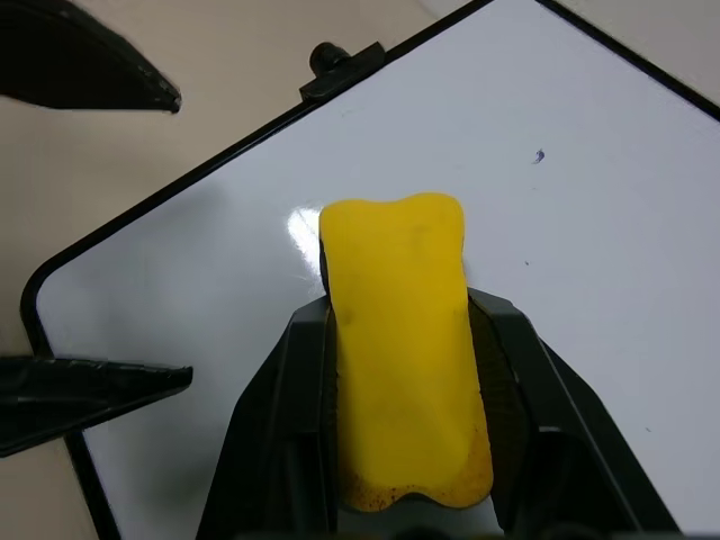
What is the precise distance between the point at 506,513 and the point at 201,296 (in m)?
0.09

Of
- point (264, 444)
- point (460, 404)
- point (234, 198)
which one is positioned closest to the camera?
point (264, 444)

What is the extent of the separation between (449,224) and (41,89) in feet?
0.31

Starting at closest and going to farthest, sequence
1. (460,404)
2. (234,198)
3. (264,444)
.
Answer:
(264,444) → (460,404) → (234,198)

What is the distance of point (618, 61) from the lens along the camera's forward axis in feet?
0.46

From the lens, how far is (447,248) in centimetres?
9.7

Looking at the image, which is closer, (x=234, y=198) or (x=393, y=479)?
(x=393, y=479)

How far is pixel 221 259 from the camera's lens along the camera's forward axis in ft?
0.39

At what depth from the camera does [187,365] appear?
0.11 metres

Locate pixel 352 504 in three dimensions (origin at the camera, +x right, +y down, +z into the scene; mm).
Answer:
(0, 42, 78)

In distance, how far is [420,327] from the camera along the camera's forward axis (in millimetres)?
89

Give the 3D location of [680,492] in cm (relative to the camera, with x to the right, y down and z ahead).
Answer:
(7.0, 4.8, 9.5)

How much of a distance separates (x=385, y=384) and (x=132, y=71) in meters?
0.09

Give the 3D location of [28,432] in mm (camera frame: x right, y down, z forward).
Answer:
(-49, 25, 66)

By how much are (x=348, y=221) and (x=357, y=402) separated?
0.04 m

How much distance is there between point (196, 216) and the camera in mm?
125

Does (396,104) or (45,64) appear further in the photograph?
(396,104)

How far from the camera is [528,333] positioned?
0.08 m

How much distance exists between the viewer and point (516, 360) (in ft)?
0.23

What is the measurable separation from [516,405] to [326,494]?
0.101 ft

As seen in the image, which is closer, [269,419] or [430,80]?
[269,419]

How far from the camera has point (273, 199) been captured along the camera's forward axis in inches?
5.00
